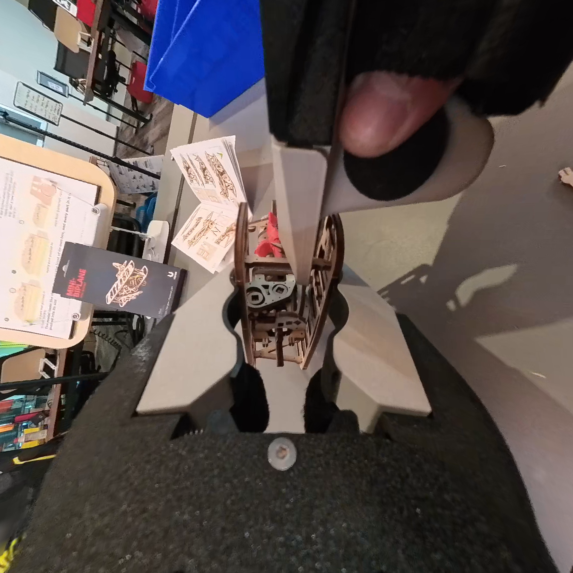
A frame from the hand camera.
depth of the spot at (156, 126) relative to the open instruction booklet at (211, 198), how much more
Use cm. 283.9
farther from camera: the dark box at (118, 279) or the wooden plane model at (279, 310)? dark box
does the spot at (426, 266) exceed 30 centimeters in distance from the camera no
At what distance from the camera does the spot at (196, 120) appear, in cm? 49.0
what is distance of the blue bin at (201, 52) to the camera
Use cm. 29.4
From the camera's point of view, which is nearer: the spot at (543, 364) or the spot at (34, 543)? spot at (34, 543)
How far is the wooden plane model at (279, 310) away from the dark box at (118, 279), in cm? 39.0
